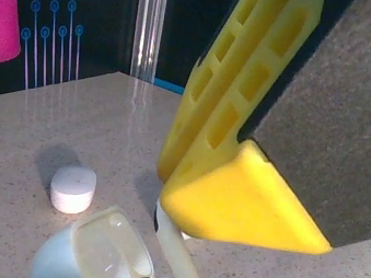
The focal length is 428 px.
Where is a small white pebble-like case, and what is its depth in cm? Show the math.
Pixel: (73, 190)
Opposite edges: (49, 190), (94, 190)
Size in the image = 94 - 49 = 45 px
Real size ≈ 4.1 cm
Depth = focal length × real size / size in the image = 428 × 4.1 / 45 = 39.0 cm
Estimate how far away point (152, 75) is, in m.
0.88
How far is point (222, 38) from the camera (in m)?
0.12
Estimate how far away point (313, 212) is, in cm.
8.8
